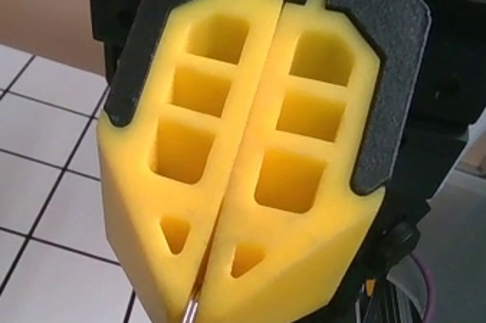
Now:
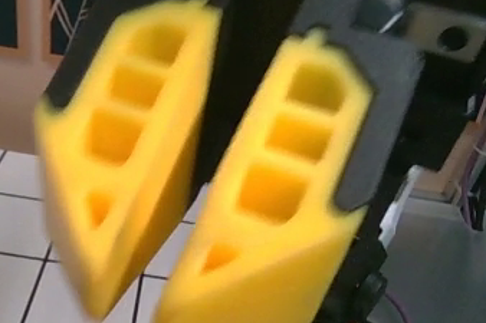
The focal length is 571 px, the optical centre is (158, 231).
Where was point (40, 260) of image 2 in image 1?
[59, 168]
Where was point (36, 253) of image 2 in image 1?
[55, 161]
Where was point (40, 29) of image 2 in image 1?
out of view
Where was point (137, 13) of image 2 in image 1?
moved
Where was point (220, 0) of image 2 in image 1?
moved
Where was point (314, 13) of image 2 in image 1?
moved
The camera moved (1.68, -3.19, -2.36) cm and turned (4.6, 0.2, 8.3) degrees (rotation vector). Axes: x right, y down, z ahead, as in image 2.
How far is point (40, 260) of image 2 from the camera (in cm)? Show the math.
Same point in image 1: (59, 168)
Lens distortion: small
Without the rotation = (59, 168) rotated by (-4.6, -0.2, -8.3) degrees = (53, 229)
Disparity in y = 229 - 260 = -31 px
Pixels from centre = 229 - 231 = -2 px
Depth = (focal length * move down - pixels from centre * move ahead) / disparity = (571 * (-3.19) - (-2) * (-2.36)) / (-31) = (-1821.49 - 4.72) / (-31) = -1826.21 / (-31) = 58.9 cm
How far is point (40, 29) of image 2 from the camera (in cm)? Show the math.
Same point in image 1: out of view, so can't triangulate
Estimated depth ≈ 70.9 cm
